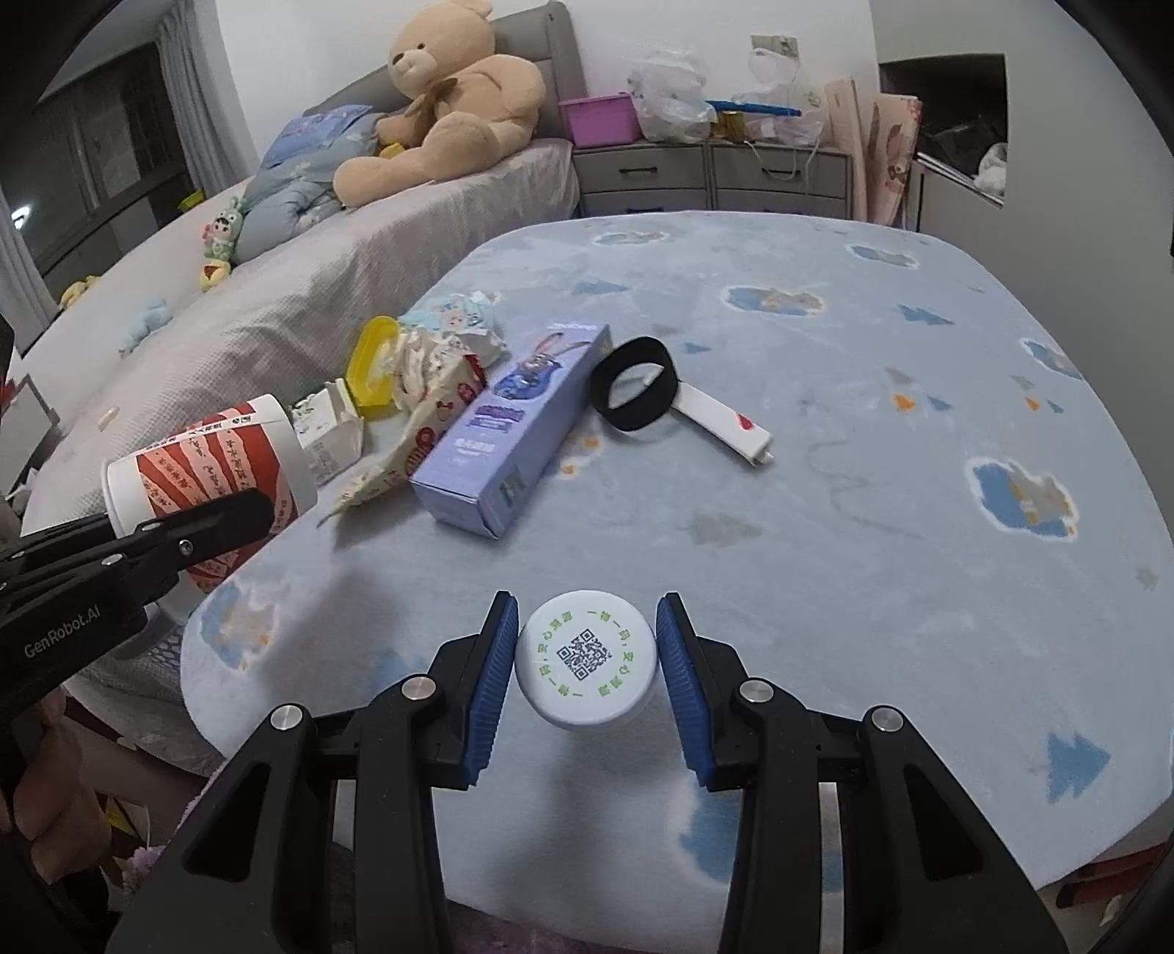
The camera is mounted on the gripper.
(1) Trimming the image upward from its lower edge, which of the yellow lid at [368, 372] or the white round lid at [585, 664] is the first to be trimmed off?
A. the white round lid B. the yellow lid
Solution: A
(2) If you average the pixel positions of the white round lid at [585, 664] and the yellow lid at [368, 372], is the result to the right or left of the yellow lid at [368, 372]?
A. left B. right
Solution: B
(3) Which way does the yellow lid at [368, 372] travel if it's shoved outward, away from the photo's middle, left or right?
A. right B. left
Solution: B
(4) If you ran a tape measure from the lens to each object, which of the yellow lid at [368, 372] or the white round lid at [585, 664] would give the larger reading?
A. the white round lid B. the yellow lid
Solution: B
